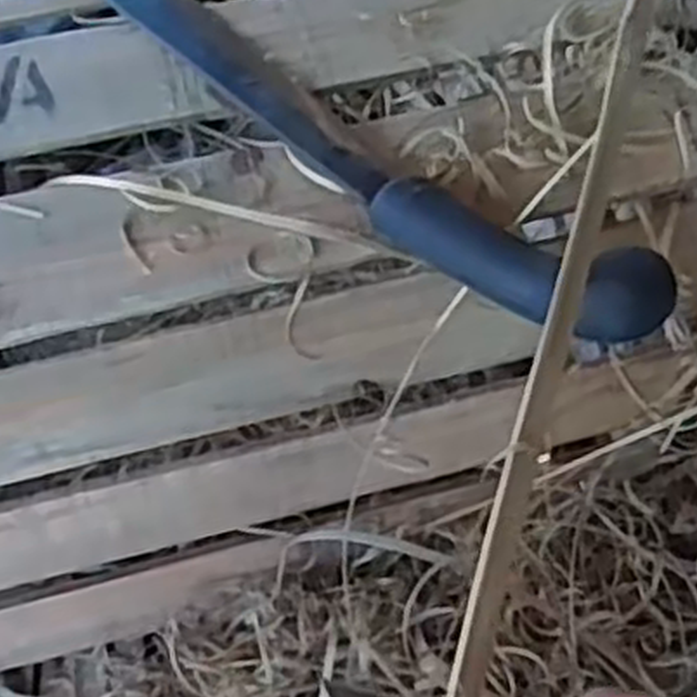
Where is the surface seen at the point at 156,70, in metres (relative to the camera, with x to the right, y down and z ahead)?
(-0.107, -0.155, 0.584)

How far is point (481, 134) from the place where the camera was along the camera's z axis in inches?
21.31

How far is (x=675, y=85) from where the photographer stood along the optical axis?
555 mm

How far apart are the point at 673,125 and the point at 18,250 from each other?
333mm

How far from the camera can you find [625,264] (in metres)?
0.456

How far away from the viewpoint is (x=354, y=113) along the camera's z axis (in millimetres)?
561

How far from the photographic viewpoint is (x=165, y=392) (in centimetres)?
54.1

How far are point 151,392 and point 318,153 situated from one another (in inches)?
5.86

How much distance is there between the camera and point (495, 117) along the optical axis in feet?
1.789

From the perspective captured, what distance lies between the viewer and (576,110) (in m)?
0.555

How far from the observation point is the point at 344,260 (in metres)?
0.505

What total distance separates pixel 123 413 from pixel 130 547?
146 mm

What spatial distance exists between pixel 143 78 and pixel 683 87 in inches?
11.57

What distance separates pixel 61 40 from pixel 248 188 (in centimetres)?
16.1

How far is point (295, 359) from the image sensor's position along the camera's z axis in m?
0.544

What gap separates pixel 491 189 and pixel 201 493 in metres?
0.249

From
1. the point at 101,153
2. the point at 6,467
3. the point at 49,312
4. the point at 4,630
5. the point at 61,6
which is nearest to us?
the point at 49,312

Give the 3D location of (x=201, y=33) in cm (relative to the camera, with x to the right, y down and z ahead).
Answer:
(-8.3, -17.9, 59.5)

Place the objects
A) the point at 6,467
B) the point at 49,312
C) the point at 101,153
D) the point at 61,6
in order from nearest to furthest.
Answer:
1. the point at 49,312
2. the point at 6,467
3. the point at 61,6
4. the point at 101,153

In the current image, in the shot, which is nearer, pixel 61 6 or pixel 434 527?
pixel 61 6

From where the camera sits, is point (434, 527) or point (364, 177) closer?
point (364, 177)

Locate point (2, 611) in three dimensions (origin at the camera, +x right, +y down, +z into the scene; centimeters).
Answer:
(-23.2, 17.6, 69.7)
